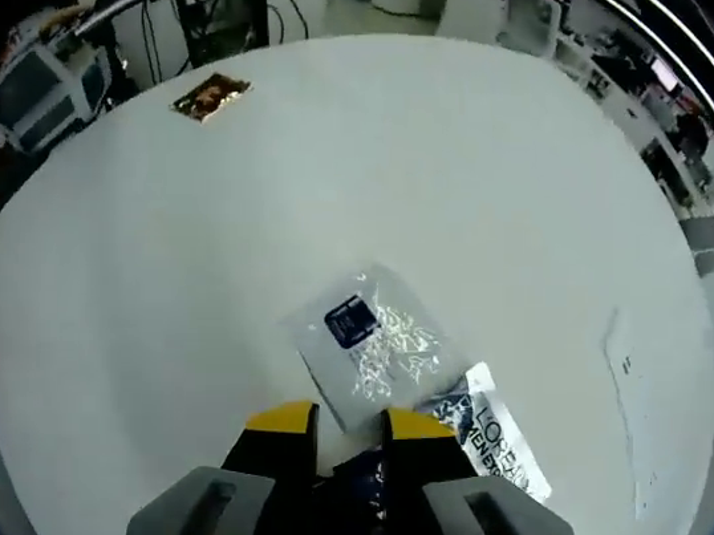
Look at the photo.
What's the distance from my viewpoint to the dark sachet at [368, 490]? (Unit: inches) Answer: It's roughly 3.9 in from the lens.
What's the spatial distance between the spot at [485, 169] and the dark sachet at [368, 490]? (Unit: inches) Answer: That's roughly 9.1 in.
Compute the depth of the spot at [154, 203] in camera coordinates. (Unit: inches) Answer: It's 6.0 in away.
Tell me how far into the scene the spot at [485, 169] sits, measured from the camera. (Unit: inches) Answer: About 8.0 in.
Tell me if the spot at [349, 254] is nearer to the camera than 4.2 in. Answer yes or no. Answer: no
